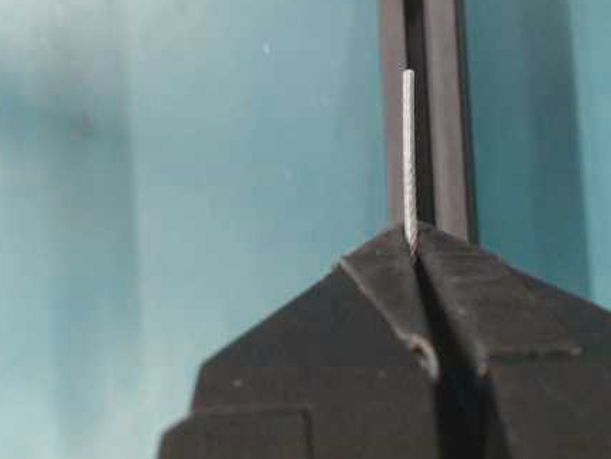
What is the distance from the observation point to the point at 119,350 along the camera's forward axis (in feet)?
0.892

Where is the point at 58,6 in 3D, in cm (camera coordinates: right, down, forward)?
(-7.6, -6.9, 28.6)

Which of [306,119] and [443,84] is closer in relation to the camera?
[443,84]

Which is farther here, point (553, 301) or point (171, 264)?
point (171, 264)

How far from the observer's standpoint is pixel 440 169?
0.732ft

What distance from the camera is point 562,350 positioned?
9.1 cm

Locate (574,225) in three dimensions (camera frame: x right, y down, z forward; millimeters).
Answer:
(72, -1, 245)

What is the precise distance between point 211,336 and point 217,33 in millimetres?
89

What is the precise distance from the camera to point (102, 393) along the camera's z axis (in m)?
0.272

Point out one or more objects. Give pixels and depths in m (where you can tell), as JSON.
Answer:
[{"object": "rail", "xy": [434, 81], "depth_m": 0.226}, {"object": "wire", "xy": [409, 159]}]

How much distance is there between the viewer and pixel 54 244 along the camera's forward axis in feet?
0.918

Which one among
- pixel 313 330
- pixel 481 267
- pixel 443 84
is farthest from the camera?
pixel 443 84

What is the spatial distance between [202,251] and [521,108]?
3.90 inches

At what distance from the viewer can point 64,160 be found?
11.07 inches

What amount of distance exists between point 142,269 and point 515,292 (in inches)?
7.07

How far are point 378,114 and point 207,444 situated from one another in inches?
7.55

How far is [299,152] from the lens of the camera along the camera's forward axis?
26.4 cm

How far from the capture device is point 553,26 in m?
0.251
